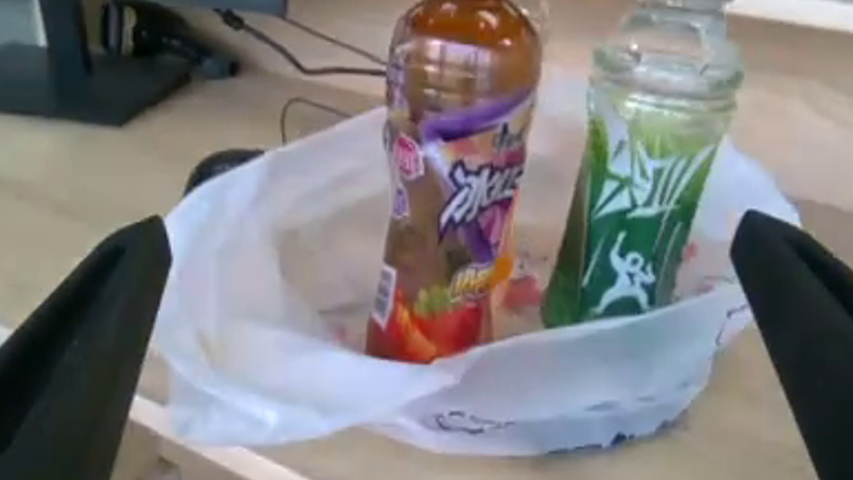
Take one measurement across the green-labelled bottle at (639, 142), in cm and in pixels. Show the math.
Physical size ≈ 5.7 cm
Endpoints: (587, 132), (713, 157)
Apparent size = √((713 − 587)² + (157 − 132)²) = 128 px
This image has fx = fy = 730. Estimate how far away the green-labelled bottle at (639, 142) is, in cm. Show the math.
Depth = focal length × physical size ÷ apparent size = 730 × 5.7 ÷ 128 = 32.5 cm
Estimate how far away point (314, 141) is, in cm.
43.0
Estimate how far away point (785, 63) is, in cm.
59.2
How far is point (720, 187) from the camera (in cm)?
40.3
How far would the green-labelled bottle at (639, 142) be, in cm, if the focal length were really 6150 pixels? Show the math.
Depth = focal length × physical size ÷ apparent size = 6150 × 5.7 ÷ 128 = 273.9 cm
